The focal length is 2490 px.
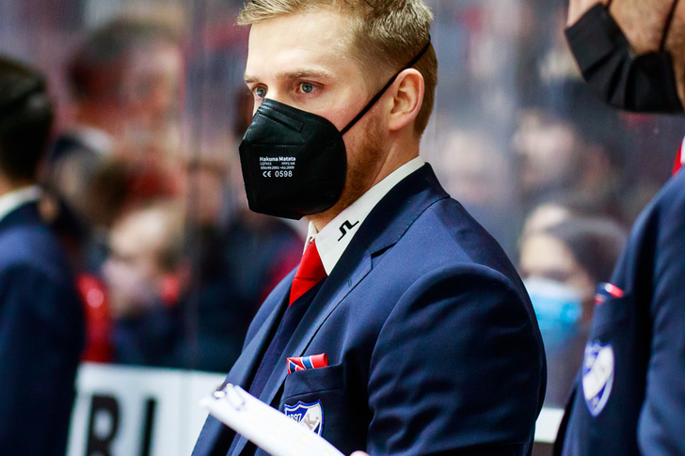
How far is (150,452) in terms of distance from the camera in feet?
24.9

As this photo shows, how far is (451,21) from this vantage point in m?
6.26

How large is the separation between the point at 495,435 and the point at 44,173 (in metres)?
5.69

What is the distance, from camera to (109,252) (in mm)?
8329

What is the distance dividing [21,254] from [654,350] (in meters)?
4.23

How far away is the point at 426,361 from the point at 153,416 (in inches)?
173

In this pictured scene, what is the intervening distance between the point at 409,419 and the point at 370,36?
818 mm

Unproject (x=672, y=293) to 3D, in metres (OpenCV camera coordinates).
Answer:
(0.32, 0.06, 2.44)

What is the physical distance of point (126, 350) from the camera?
7.99 meters

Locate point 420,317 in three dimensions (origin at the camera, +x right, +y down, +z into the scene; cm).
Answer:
(10, 12, 337)

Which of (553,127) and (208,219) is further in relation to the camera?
(208,219)

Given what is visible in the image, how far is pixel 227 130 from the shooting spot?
757cm

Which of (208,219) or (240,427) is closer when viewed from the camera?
(240,427)

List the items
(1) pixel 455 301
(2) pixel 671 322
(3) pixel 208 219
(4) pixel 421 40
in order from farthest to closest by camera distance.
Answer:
(3) pixel 208 219 → (4) pixel 421 40 → (1) pixel 455 301 → (2) pixel 671 322

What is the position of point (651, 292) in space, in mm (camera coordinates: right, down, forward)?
(321, 67, 2589)

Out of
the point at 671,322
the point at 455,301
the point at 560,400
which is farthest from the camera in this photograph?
the point at 560,400

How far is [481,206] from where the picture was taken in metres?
6.17

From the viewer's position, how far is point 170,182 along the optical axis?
7956 mm

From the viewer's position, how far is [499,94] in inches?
243

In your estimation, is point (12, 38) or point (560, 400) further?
point (12, 38)

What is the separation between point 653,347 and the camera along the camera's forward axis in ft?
8.19

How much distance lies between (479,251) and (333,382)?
0.99ft

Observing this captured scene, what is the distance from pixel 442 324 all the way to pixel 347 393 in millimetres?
188
